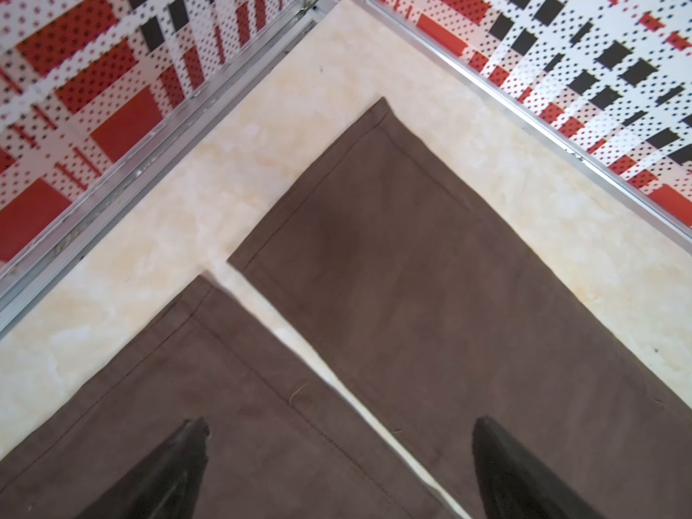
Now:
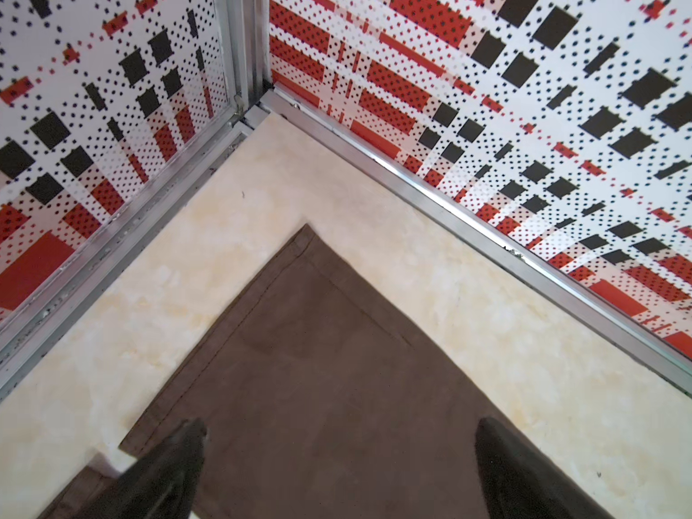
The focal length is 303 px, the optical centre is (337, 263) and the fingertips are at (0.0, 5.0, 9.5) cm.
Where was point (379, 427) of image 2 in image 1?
[452, 280]
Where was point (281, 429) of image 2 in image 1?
[365, 269]
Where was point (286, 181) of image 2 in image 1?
[361, 60]
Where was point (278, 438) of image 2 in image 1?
[362, 276]
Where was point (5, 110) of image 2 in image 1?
out of view
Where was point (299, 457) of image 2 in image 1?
[382, 294]
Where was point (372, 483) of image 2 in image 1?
[447, 324]
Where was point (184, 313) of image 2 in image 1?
[273, 165]
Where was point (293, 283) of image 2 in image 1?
[371, 149]
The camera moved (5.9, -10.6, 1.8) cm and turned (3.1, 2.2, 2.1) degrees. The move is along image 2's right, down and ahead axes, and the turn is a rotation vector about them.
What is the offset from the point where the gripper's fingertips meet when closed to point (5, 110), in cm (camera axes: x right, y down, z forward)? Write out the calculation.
Same point in image 1: out of view, so can't triangulate
Depth by eye ≈ 18.9 cm
Right of the camera ≈ -20.8 cm
Down from the camera ≈ -8.9 cm
From the fingertips = (right, down, depth) − fingertips = (-20.8, -8.9, 18.9) − (0.0, 5.0, 9.5) = (-20.8, -13.9, 9.4) cm
Is that point where the fingertips would close? no
